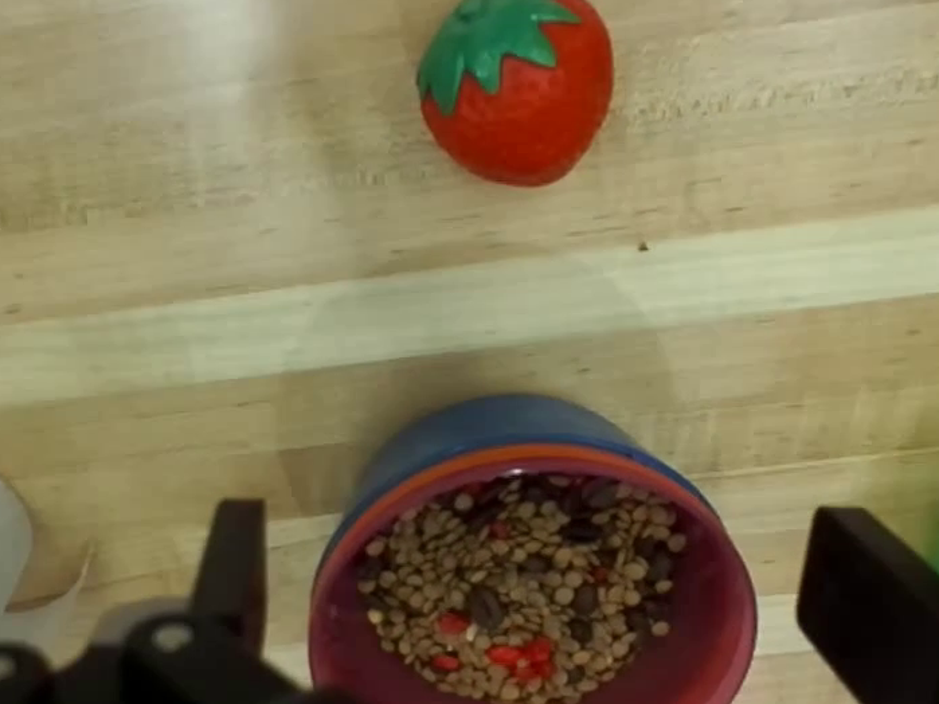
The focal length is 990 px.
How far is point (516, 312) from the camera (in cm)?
28.4
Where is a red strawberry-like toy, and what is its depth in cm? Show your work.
Position in the image: (524, 90)
Edges: (417, 83), (613, 83)
Apparent size = 613 - 417 = 196 px
True size: about 4.3 cm
Depth = focal length * true size / apparent size = 990 * 4.3 / 196 = 21.7 cm
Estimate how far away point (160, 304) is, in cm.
28.4
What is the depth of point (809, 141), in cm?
26.0
